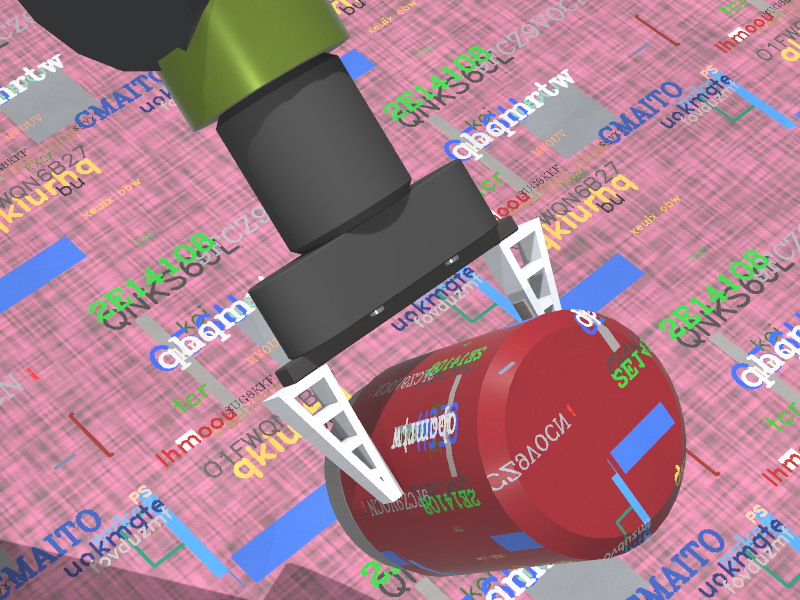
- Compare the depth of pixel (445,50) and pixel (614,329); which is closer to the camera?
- Pixel (614,329) is closest.
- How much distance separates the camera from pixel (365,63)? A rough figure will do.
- 113 cm from the camera.
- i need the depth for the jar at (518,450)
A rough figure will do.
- About 52 cm.
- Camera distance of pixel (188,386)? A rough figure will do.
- Approximately 97 cm.
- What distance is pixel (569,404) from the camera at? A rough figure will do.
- Maybe 53 cm.
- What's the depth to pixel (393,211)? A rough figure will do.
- The camera is 56 cm from pixel (393,211).
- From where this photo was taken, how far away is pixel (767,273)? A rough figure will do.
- Somewhere near 103 cm.
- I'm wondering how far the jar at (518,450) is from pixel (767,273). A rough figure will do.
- Best guess: 54 cm.
